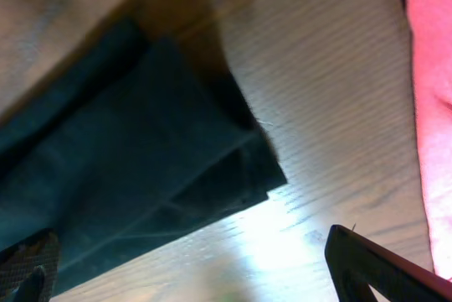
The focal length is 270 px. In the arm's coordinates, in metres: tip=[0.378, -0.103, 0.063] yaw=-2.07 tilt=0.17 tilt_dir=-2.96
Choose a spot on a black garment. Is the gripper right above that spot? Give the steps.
Black garment: at (130, 158)
Spot straight below the gripper: (176, 141)
Gap right in the picture: about -0.026 m
Gap up in the picture: about 0.000 m
Picture right, in the arm's axes = (cos(yaw), sin(yaw)) = (cos(-2.07), sin(-2.07)) = (-0.479, -0.878)
Picture up, in the arm's axes = (-sin(yaw), cos(yaw)) = (0.878, -0.479)
Move = gap right * picture right + gap up * picture up = -0.026 * (-0.479, -0.878) + 0.000 * (0.878, -0.479) = (0.012, 0.023) m
Target = tip + move = (0.378, -0.103) + (0.012, 0.023) = (0.390, -0.080) m
Distance to move = sqrt(0.012^2 + 0.023^2) = 0.026 m
Lined up (within 0.02 m)? 0.026 >= 0.02, so no
